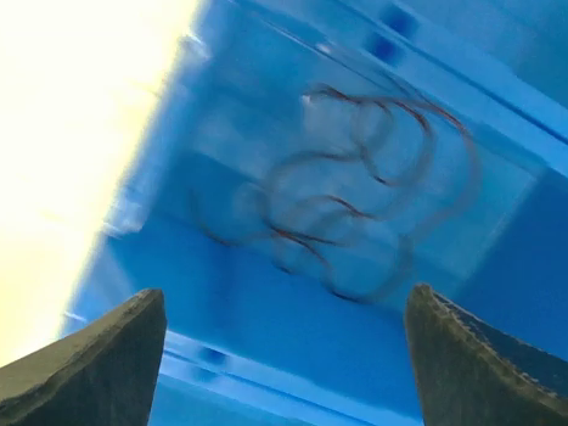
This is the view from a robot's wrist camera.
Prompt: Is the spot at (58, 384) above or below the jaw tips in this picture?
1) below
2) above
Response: 1

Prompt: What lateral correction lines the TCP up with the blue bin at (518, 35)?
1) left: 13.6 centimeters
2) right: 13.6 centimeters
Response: 2

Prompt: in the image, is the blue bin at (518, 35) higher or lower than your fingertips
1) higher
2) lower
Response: 1

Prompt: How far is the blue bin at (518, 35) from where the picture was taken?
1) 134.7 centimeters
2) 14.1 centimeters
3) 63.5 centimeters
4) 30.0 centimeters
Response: 4

